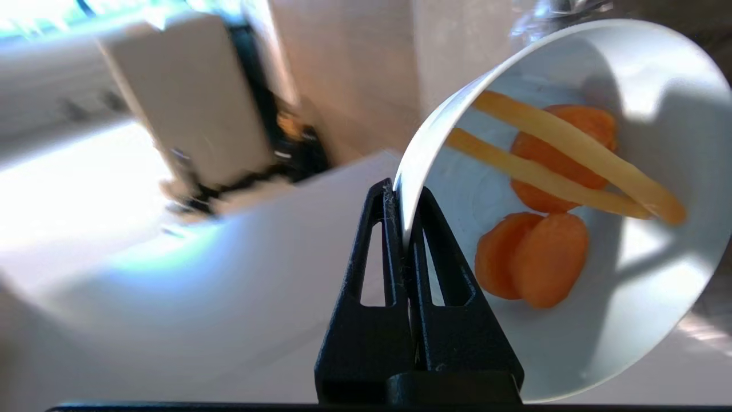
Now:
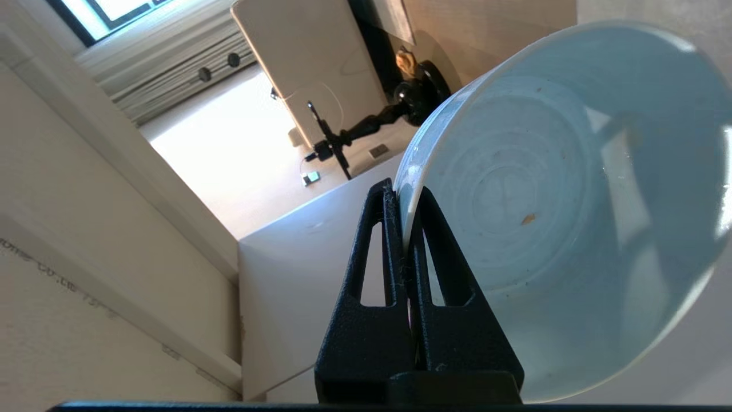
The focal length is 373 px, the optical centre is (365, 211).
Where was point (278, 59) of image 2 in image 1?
[154, 104]
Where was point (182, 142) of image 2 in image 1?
[22, 182]
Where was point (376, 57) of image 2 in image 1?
[264, 117]
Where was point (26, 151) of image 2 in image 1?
out of view
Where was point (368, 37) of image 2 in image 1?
[255, 96]
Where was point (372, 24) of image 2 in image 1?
[261, 85]
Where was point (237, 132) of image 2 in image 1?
[99, 177]
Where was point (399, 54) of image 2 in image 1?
[282, 114]
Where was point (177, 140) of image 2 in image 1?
[16, 180]
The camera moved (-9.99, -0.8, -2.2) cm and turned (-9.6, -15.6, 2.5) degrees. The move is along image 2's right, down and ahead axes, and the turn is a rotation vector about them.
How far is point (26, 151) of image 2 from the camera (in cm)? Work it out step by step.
Same point in image 1: out of view, so can't triangulate
Depth: about 38.8 cm
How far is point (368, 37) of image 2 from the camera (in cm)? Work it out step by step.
Same point in image 1: (255, 96)
Lens distortion: small
With the camera's turn undone = (255, 96) rotated by (9.6, 15.6, -2.5) degrees = (350, 33)
Disparity in x = 350 - 368 = -18 px
Pixels from centre = 350 - 365 = -15 px
Depth = (focal length * move right - pixels from centre * move ahead) / disparity = (373 * (-9.99) - (-15) * (-2.2)) / (-18) = (-3726.27 - 33) / (-18) = -3759.27 / (-18) = 208.8 cm
